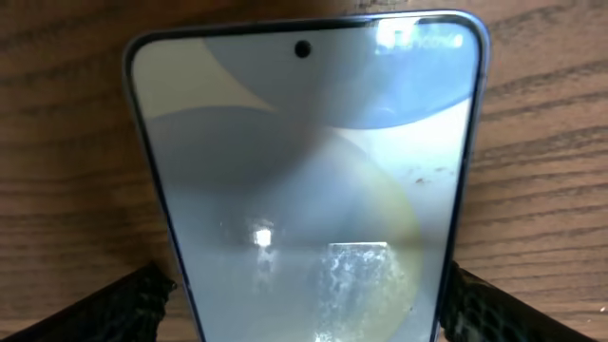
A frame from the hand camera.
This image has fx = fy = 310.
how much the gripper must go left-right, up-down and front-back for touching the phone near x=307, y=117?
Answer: right by 0.2 centimetres; up by 5.2 centimetres; back by 0.2 centimetres
